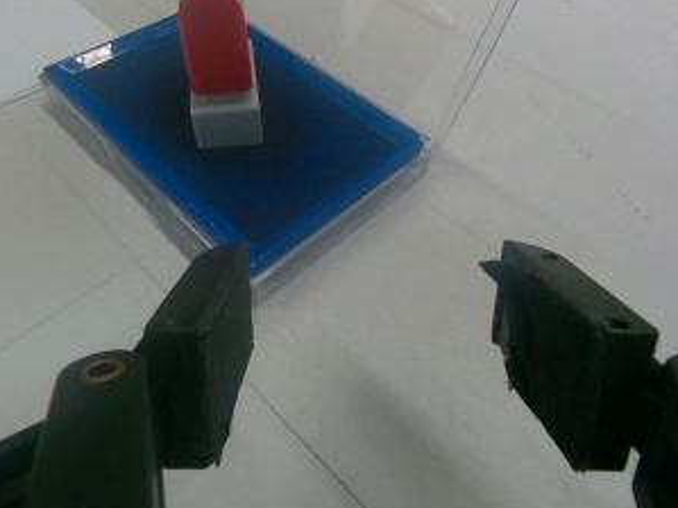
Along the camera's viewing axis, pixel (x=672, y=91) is 9.4 inches out.
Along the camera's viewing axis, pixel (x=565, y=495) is 5.3 inches out.
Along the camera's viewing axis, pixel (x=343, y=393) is 5.7 inches out.
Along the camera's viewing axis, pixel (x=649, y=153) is 8.4 inches out.
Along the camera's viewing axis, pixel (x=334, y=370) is 5.8 inches out.
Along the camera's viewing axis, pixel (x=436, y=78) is 9.1 inches out.
